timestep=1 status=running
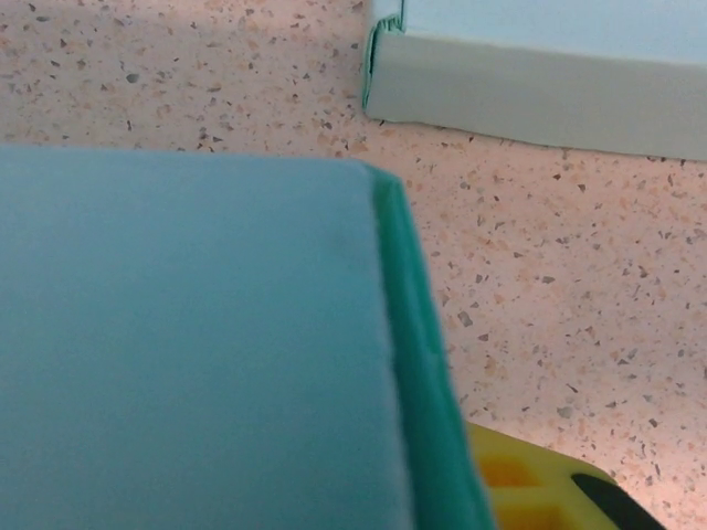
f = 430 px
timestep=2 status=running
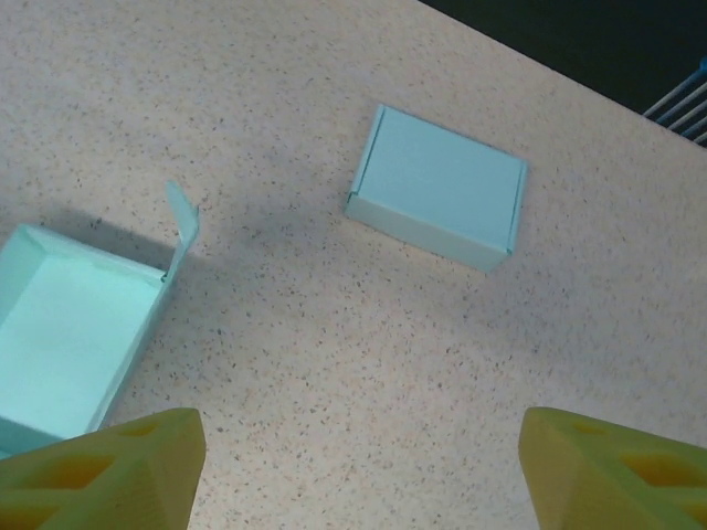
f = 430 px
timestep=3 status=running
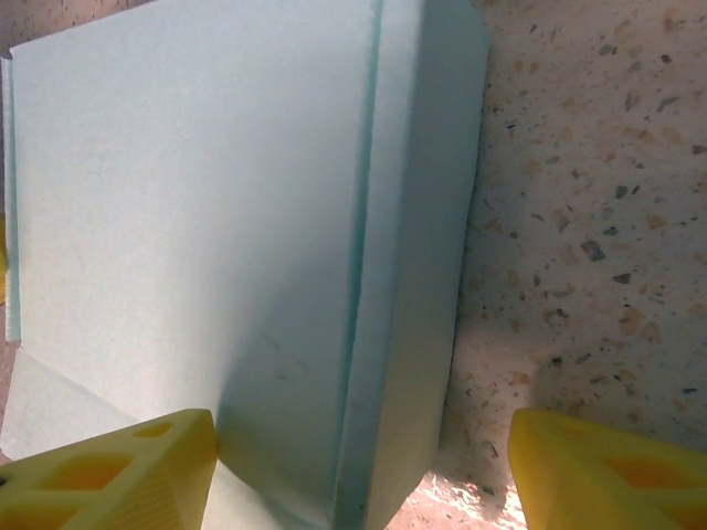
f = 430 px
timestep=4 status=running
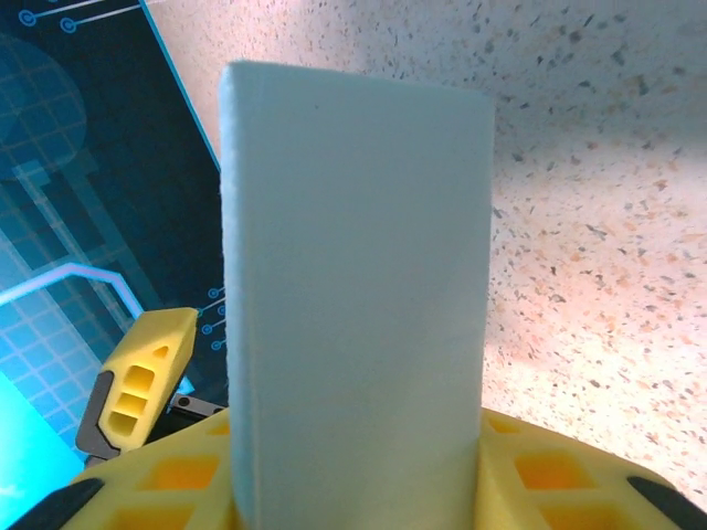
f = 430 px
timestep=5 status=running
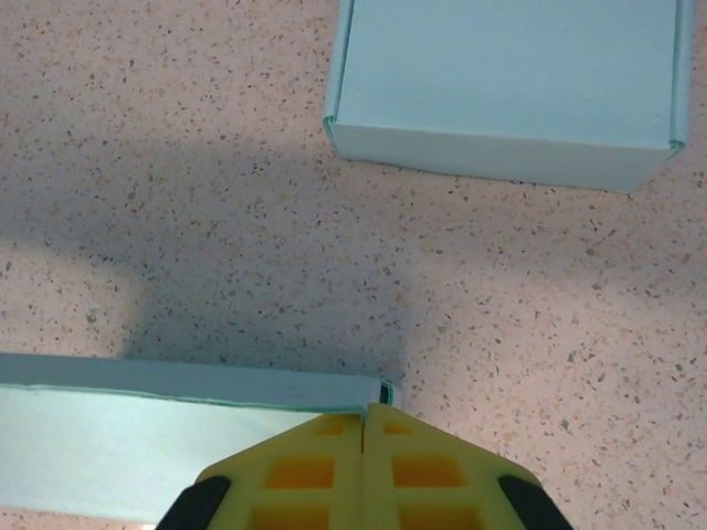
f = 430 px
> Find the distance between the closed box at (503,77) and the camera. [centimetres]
18.7
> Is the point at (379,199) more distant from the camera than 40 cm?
no
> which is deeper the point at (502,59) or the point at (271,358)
point at (271,358)
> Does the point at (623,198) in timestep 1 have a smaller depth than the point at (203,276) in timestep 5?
yes
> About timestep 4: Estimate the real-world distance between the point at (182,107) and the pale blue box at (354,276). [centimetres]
69.3
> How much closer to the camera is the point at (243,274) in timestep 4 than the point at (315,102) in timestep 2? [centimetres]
37.9
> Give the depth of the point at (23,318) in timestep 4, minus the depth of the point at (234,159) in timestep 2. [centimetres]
22.9
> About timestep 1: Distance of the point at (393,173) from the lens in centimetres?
13.0
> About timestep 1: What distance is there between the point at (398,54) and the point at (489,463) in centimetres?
8.5
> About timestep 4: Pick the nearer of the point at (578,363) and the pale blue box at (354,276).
pale blue box at (354,276)
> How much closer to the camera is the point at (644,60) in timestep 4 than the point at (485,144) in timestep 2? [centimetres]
36.8
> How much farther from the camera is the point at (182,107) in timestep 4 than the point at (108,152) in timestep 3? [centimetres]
54.2
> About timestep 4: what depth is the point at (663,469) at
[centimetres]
15.2
